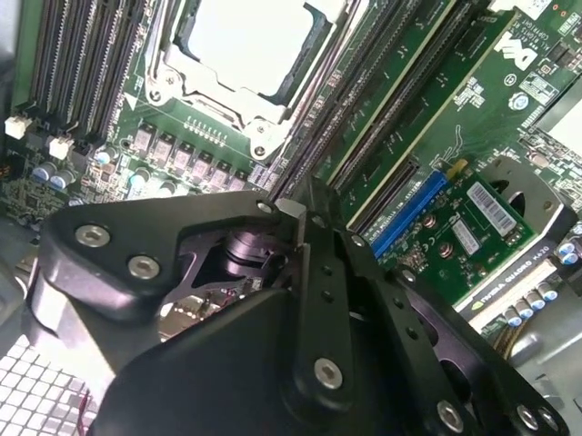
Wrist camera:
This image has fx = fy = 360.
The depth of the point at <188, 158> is 18.5 cm.
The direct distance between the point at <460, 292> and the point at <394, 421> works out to 8.6 cm.
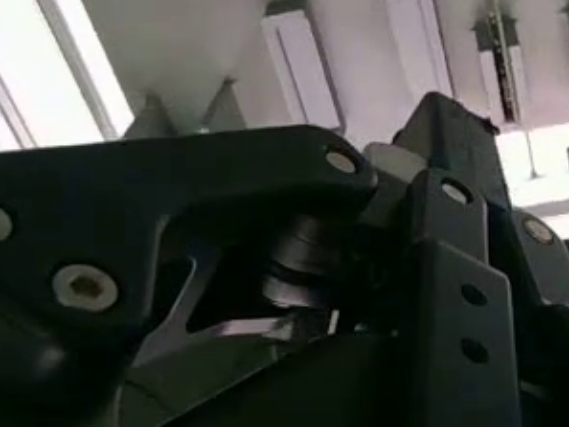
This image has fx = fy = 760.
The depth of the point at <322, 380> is 8.3 cm.
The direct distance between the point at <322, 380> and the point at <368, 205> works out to 4.1 cm.
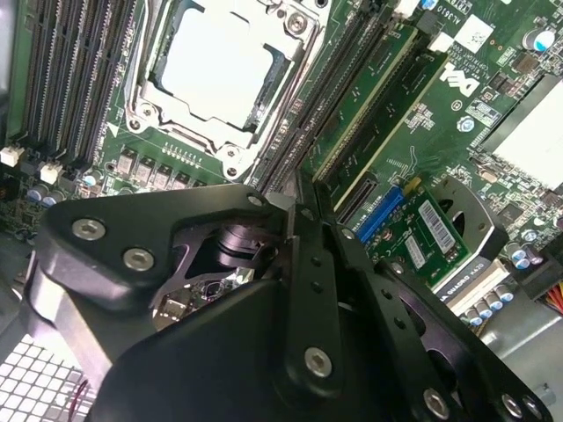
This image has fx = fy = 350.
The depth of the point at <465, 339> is 9.8 cm.
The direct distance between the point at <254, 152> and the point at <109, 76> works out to 8.0 cm.
